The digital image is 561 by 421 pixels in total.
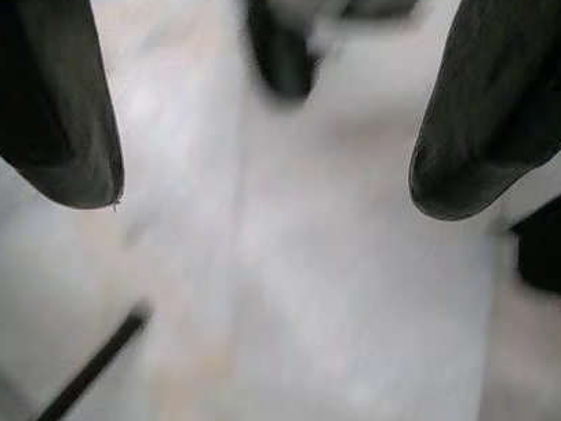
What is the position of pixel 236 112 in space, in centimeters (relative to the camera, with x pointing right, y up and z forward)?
(-4.8, 10.6, 61.5)

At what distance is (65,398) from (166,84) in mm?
334

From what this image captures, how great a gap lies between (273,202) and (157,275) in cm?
15.4

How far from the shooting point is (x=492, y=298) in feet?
2.21

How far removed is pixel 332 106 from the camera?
630 millimetres

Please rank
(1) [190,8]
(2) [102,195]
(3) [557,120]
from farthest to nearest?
(1) [190,8] → (2) [102,195] → (3) [557,120]

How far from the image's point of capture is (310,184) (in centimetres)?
63.3

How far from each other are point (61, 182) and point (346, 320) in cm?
59.2

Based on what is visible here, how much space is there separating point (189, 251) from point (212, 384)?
0.527 feet

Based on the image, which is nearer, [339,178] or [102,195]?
[102,195]

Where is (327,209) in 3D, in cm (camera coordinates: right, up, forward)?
(5.3, 0.1, 63.8)

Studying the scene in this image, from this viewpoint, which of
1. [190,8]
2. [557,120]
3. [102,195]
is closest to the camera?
[557,120]

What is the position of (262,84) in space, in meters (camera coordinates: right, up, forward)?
(-0.020, 0.135, 0.613)

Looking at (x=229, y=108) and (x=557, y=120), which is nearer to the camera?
(x=557, y=120)

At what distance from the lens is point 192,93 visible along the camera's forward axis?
0.61m

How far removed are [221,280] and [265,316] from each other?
0.220ft

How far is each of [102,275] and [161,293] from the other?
2.70 inches

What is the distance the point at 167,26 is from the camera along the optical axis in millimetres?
600

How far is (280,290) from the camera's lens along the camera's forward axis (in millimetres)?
639

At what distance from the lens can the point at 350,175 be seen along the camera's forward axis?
0.64 meters

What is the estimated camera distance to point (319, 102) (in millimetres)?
628

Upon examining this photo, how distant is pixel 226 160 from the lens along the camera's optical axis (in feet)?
2.03
